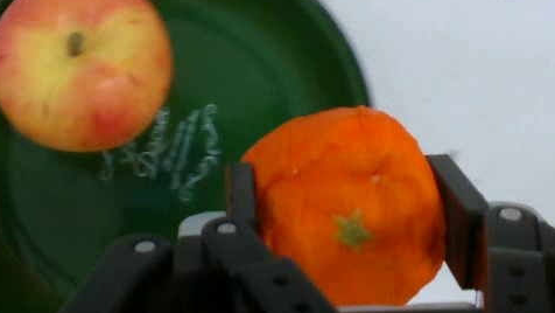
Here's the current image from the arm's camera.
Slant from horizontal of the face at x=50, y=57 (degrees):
4 degrees
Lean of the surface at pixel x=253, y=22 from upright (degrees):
61 degrees
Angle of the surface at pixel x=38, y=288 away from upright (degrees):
53 degrees
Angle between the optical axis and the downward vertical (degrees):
11 degrees
